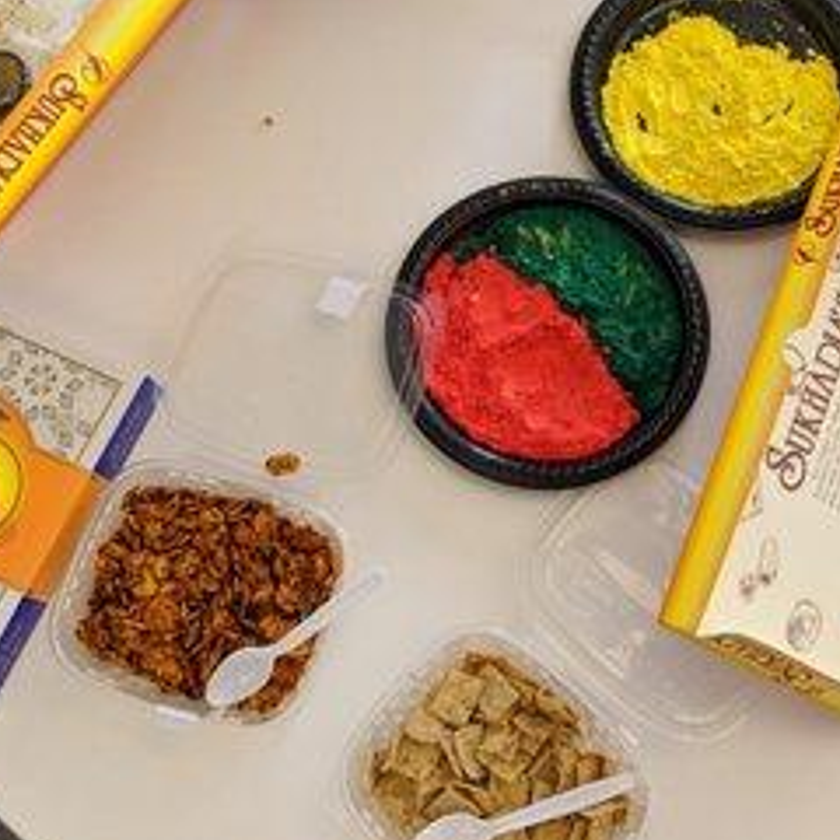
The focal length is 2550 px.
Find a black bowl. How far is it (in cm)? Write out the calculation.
Pixel: (414, 323)
Edges: (404, 264), (691, 404)
Span in the image = √((691 − 404)² + (404 − 264)²) = 319 px
Physical span ≈ 19.6 cm
Depth = focal length × physical span / span in the image = 2550 × 19.6 / 319 = 156.7 cm
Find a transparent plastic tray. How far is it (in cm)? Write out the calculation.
Pixel: (85, 582)
Edges: (68, 666), (295, 498)
Span in the image = √((295 − 68)² + (666 − 498)²) = 282 px
Physical span ≈ 16.8 cm
Depth = focal length × physical span / span in the image = 2550 × 16.8 / 282 = 151.9 cm
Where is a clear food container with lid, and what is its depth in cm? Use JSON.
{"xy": [582, 670], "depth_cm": 152.1}
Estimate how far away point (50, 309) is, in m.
1.581
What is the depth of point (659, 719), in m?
1.513
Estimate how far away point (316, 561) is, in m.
1.518
